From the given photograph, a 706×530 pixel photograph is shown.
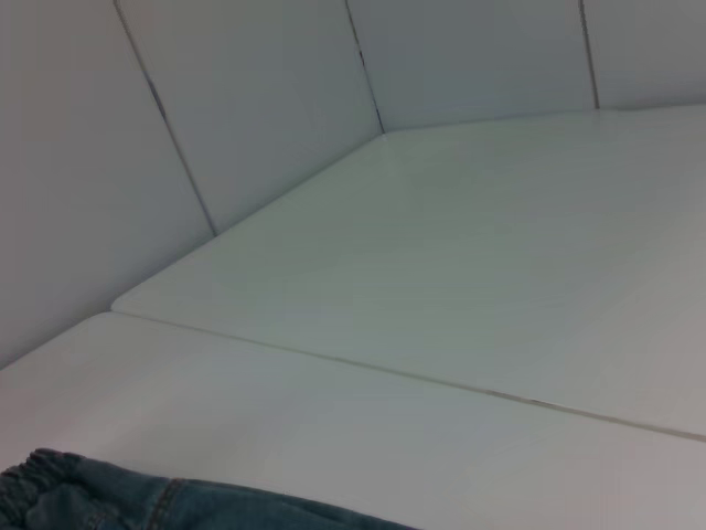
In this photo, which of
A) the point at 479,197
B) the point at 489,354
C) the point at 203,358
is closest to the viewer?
the point at 489,354

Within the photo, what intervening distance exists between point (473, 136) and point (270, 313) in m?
0.48

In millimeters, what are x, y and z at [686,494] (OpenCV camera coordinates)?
(160, 112, 330)

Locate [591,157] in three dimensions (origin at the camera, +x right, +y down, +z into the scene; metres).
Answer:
(0.268, -0.126, 0.778)

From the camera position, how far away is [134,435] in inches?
21.15

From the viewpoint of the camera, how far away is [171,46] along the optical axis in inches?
33.84

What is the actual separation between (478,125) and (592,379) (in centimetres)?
67.5

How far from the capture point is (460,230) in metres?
0.70

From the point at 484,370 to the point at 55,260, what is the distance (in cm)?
54.9

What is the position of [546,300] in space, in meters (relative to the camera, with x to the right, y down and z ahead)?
(0.147, 0.027, 0.529)

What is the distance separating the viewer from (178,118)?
2.877 feet

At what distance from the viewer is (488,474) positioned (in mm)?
382

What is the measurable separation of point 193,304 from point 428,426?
39.1cm

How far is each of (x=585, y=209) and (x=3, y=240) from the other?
619mm

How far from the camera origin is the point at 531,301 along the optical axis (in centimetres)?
53.6

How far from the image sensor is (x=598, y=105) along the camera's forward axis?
89.7 cm

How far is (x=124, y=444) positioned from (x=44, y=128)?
411 mm

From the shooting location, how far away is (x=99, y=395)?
61.7 cm

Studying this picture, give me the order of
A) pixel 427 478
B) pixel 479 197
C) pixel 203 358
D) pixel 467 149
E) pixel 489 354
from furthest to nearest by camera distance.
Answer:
pixel 467 149 → pixel 479 197 → pixel 203 358 → pixel 489 354 → pixel 427 478

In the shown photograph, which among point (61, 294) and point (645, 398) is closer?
point (645, 398)

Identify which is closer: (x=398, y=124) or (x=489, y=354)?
(x=489, y=354)

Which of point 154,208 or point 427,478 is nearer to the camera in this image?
point 427,478

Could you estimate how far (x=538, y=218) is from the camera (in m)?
0.67
